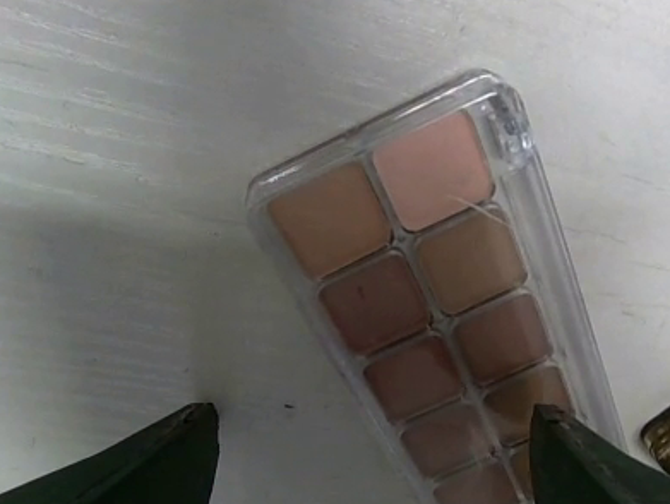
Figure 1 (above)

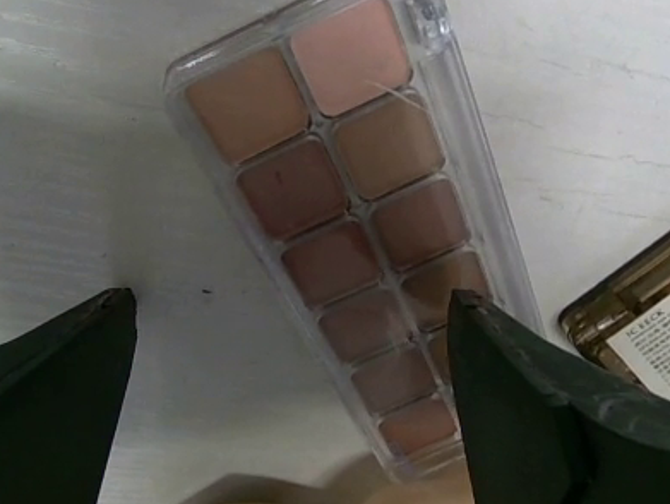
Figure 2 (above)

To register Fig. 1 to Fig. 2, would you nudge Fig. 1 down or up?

up

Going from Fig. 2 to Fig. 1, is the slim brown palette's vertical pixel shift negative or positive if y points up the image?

negative

